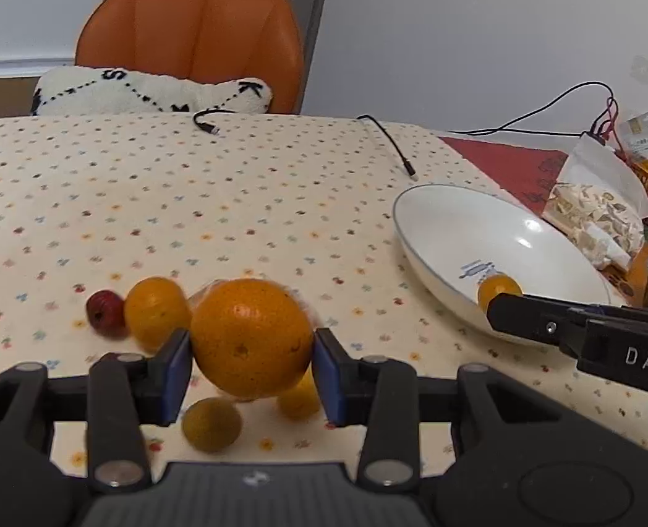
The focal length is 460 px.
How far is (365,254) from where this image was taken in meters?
0.375

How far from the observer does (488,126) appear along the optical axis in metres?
1.158

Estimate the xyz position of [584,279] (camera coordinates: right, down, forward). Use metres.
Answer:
(0.241, 0.018, 0.375)

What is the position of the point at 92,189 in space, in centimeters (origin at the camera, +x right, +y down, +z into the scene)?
(-19.3, -6.1, 34.9)

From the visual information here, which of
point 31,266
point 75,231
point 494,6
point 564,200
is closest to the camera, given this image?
point 31,266

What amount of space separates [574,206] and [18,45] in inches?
67.41

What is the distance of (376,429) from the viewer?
78 mm

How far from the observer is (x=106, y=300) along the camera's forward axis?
0.750ft

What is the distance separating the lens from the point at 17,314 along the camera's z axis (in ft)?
0.735

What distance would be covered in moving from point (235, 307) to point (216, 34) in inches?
35.80

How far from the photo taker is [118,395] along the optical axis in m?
0.082

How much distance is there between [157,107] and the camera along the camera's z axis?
31.36 inches

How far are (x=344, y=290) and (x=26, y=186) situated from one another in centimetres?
27.6

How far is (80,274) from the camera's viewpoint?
0.267 metres

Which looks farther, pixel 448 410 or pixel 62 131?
pixel 62 131

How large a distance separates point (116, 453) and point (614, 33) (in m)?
1.125

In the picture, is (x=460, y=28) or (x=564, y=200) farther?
(x=460, y=28)
